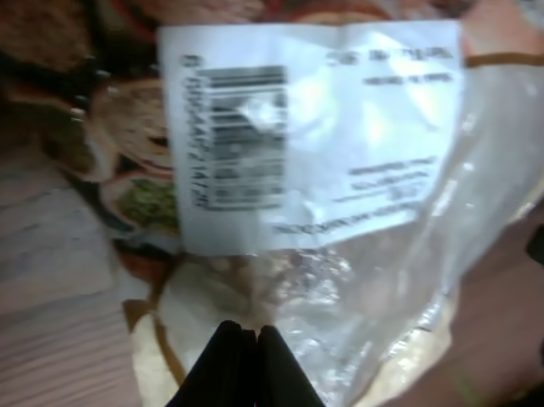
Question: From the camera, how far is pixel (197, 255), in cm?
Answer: 7.4 centimeters.

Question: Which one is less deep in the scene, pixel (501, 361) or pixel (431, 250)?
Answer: Pixel (431, 250).

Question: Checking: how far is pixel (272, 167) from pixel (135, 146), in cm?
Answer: 2.1 centimeters.

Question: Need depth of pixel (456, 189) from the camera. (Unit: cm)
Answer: 8.3 centimeters.

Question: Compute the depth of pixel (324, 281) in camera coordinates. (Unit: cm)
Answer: 8.6 centimeters.

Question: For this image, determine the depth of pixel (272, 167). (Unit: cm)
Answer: 6.4 centimeters.

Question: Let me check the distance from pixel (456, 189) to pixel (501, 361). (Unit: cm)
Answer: 31.3 centimeters.

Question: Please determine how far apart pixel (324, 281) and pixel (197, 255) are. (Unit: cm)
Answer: 2.9 centimeters.

